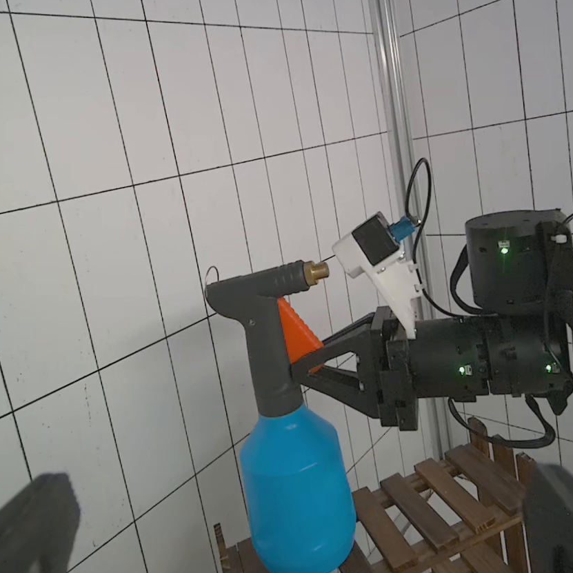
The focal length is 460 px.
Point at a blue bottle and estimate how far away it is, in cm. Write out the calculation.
Location: (300, 497)
Edges: (247, 505), (348, 483)
Apparent size = sqrt((348 - 247)^2 + (505 - 483)^2) = 103 px
True size: about 8.5 cm
Depth = focal length * true size / apparent size = 460 * 8.5 / 103 = 38.0 cm
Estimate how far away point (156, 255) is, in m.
0.493
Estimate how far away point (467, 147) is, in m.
0.737
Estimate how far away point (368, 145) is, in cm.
76.0
